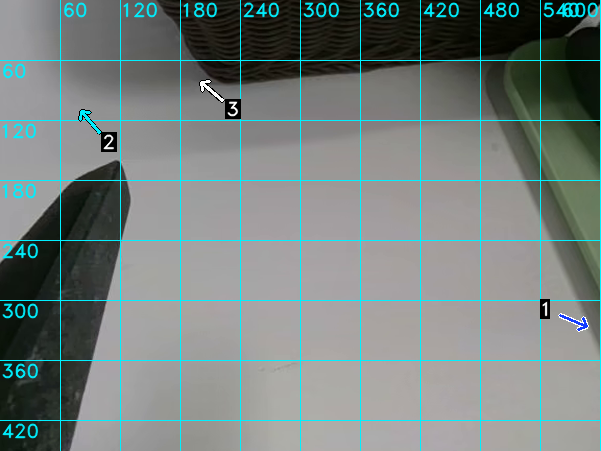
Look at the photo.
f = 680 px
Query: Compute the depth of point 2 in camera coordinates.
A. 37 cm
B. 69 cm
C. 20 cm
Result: A.
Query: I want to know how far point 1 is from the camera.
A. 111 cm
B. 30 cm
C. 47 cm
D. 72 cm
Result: B.
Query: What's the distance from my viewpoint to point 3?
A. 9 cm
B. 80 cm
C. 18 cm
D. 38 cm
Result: D.
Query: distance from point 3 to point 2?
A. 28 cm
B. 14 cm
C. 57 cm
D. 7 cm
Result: D.
